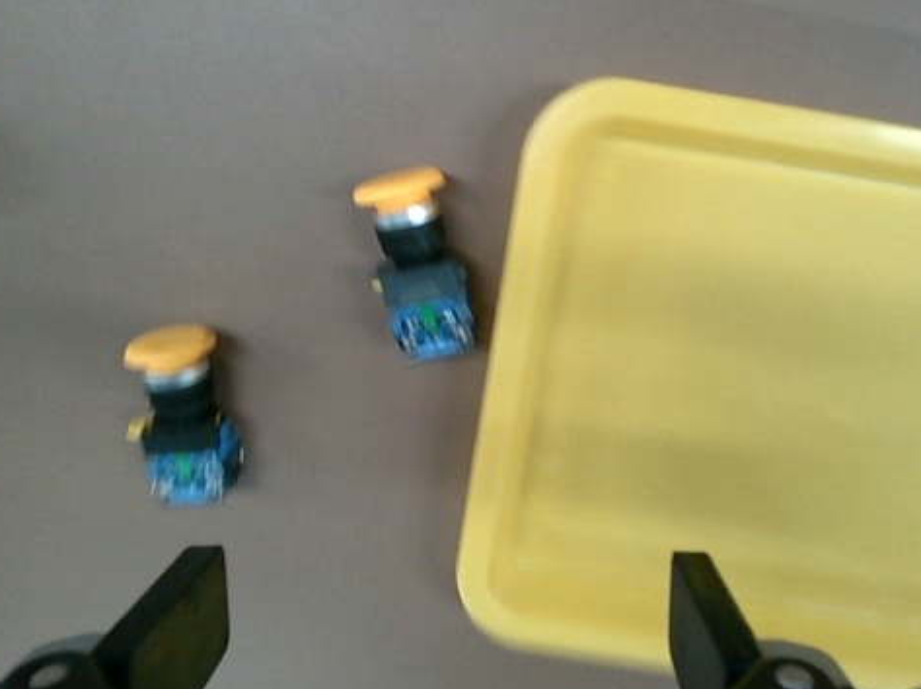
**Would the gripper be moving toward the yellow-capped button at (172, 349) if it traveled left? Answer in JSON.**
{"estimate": true}

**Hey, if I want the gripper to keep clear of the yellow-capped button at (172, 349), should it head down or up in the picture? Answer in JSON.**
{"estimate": "down"}

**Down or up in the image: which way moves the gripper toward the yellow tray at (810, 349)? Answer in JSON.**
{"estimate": "up"}

